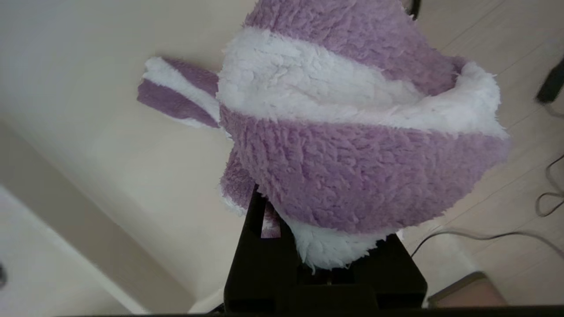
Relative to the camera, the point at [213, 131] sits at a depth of three hundred eight millimetres.
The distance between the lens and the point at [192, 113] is two hundred ninety-seven millimetres.
